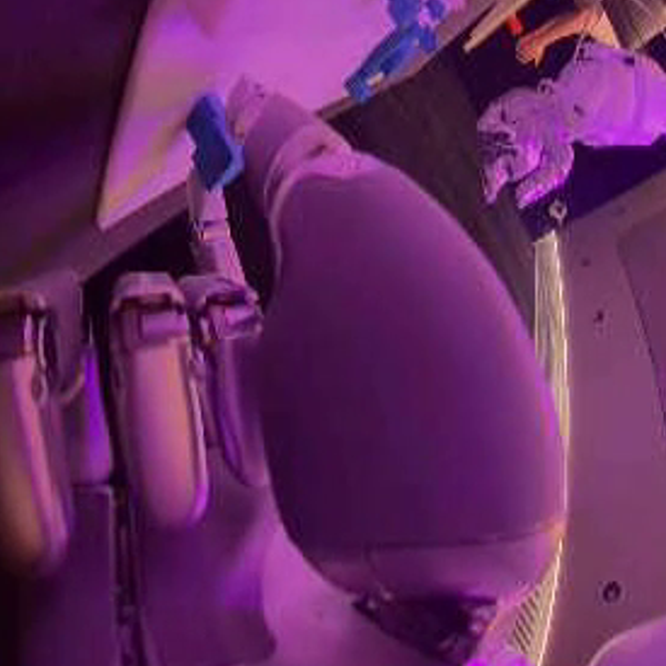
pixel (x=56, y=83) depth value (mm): 49
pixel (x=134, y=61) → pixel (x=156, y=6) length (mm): 17
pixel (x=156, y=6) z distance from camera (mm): 50
